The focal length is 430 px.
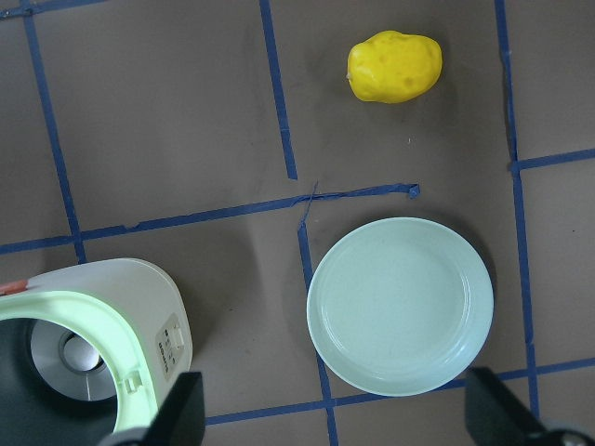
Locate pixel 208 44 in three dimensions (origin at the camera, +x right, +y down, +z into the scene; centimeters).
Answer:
(-9.7, -18.1, 44.1)

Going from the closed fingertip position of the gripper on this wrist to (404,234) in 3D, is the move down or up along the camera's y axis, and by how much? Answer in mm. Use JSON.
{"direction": "up", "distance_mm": 45}

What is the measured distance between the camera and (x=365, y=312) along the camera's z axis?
475 mm

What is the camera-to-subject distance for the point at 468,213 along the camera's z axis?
46.8 centimetres

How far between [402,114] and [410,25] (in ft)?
0.293

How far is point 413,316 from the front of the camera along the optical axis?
18.77 inches

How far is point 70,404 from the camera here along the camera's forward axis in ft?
1.431

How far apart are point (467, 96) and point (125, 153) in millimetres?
365

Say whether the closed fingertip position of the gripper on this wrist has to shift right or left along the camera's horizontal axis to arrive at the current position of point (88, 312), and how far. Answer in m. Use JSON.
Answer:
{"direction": "left", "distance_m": 0.165}

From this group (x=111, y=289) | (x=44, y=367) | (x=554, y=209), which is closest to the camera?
(x=111, y=289)

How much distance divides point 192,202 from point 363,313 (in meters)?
0.223

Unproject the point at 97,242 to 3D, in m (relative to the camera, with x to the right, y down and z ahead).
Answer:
(-0.227, 0.025, 0.472)

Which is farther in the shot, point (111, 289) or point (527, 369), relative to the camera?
point (527, 369)

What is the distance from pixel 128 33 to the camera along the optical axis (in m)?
0.439

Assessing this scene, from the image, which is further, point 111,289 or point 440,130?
point 440,130

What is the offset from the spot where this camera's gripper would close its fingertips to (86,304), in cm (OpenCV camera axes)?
(-16.8, 0.1, 15.3)

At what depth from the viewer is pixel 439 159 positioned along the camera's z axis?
1.506ft

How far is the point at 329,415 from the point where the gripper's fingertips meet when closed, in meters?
0.383

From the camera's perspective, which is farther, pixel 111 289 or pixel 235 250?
pixel 235 250

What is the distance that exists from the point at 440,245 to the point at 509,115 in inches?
6.12

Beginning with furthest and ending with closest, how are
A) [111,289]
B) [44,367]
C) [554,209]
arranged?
[554,209]
[44,367]
[111,289]

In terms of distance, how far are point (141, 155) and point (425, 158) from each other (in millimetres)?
302

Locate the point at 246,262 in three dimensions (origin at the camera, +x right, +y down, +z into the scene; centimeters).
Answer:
(-6.2, 4.7, 47.6)

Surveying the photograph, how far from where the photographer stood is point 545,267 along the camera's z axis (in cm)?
47.7

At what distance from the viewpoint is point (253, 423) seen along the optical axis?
504mm

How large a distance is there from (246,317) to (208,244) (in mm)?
93

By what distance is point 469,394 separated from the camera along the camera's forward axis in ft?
0.470
